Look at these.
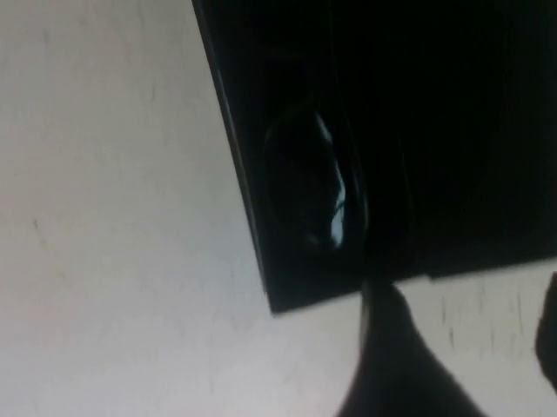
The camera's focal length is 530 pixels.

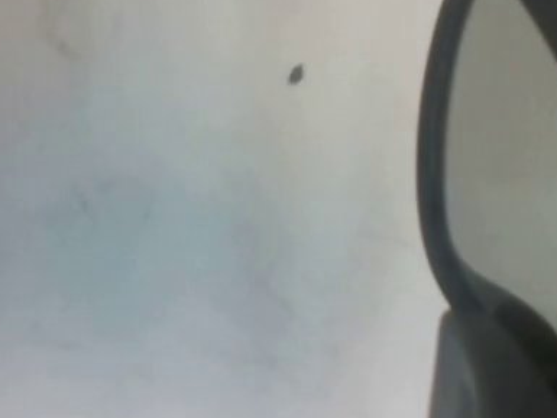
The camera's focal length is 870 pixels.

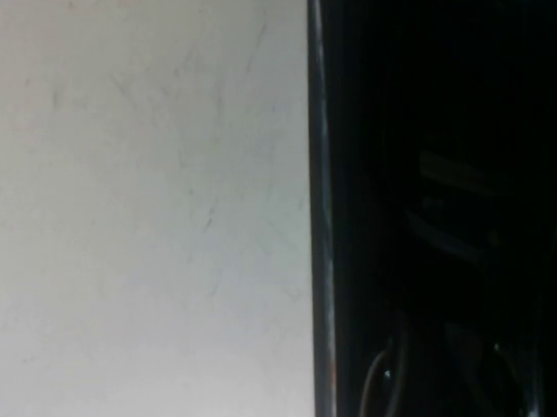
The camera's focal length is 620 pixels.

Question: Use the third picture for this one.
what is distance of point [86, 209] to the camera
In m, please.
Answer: 0.165 meters

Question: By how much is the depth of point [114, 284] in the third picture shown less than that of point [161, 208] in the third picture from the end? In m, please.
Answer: 0.078 meters

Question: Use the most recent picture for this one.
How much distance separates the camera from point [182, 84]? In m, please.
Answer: 0.158 meters

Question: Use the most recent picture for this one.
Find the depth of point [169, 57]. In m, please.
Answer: 0.157 meters

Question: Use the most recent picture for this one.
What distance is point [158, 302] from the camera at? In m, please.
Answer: 0.168 meters

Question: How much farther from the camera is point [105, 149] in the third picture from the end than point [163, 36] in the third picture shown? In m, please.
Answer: 0.086 meters

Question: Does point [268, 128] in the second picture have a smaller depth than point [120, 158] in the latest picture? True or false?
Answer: false

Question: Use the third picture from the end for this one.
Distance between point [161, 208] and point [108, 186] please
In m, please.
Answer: 0.026 meters

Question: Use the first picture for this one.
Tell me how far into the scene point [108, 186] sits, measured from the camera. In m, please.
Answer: 0.244 meters

